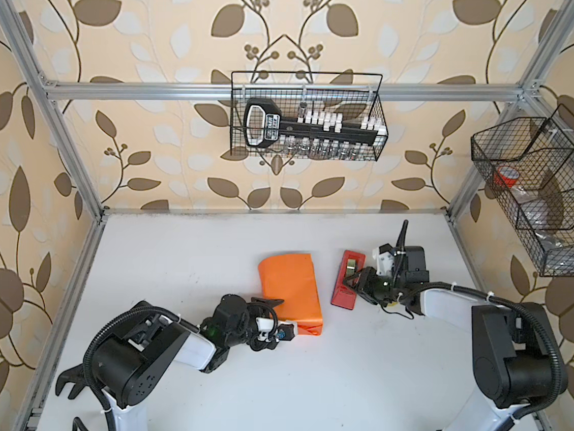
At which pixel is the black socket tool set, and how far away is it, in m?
(265, 126), 0.858 m
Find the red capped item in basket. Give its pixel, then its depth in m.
(505, 174), 0.893 m
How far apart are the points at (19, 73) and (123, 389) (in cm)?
81.3
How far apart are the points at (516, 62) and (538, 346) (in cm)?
73.1
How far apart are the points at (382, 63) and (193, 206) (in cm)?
69.1
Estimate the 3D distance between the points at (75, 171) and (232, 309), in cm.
71.5
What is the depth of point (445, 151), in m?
1.08
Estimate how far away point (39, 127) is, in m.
0.96
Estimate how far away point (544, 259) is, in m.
0.66
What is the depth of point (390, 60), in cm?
88.7
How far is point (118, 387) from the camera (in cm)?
49.2
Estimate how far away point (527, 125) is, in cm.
93.2
